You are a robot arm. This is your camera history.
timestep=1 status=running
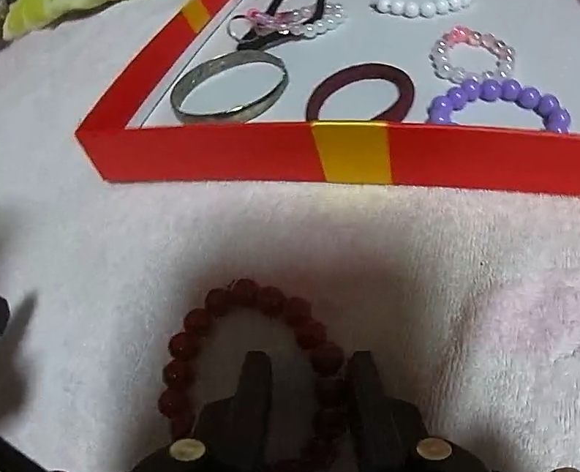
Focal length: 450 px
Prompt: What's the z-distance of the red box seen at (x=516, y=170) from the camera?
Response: 13.9 cm

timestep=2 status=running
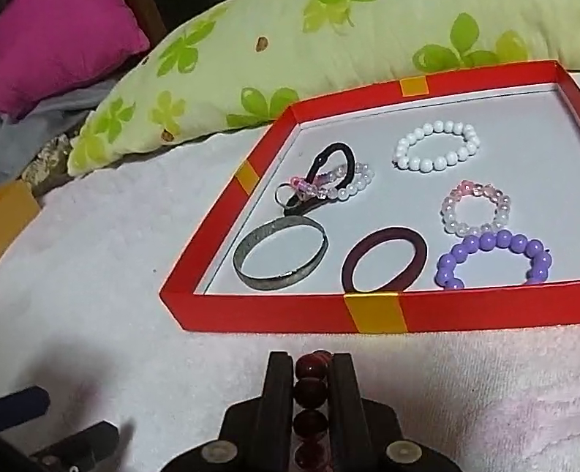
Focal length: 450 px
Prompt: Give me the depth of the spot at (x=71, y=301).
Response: 35.6 cm

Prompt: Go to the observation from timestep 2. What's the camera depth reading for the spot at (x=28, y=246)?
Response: 49.9 cm

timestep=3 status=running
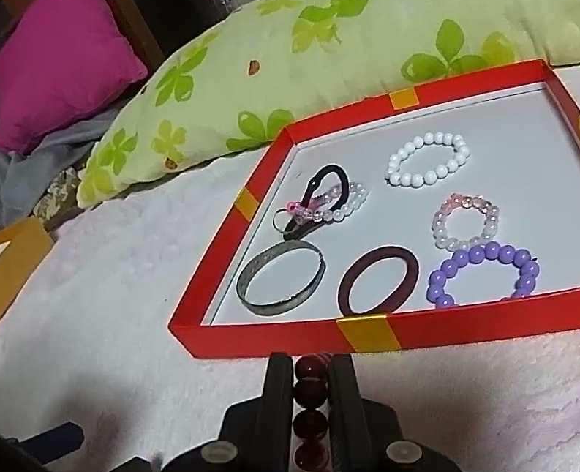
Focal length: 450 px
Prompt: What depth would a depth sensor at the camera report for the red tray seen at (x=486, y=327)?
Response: 18.8 cm

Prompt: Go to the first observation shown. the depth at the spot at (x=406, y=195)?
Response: 15.9 cm

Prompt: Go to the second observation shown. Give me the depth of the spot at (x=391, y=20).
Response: 41.6 cm

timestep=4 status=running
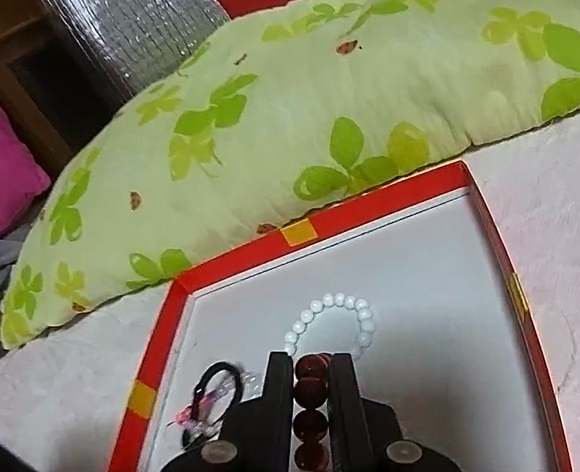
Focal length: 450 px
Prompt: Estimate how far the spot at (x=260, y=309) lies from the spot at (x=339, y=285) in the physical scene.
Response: 6.8 cm

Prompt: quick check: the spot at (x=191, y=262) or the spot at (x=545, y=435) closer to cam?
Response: the spot at (x=545, y=435)

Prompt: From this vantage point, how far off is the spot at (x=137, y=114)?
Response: 52.8 cm

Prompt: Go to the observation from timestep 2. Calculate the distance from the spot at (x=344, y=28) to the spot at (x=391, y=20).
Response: 5.3 cm

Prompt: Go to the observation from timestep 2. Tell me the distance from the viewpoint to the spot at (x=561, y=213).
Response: 22.7 cm

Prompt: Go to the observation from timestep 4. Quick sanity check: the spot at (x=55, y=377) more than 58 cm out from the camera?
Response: no

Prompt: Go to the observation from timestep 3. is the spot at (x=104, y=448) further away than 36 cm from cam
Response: no

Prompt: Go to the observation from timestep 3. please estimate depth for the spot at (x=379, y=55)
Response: 43.0 cm

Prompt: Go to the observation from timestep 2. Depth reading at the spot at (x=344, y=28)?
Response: 44.1 cm

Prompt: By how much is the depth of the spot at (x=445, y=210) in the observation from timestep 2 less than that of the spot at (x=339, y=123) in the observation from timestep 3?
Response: 17.5 cm

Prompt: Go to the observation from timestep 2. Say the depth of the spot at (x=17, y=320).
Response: 36.7 cm

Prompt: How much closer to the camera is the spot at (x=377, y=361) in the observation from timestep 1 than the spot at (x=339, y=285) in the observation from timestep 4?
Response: 19.0 cm

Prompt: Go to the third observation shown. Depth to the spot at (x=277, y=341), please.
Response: 23.9 cm

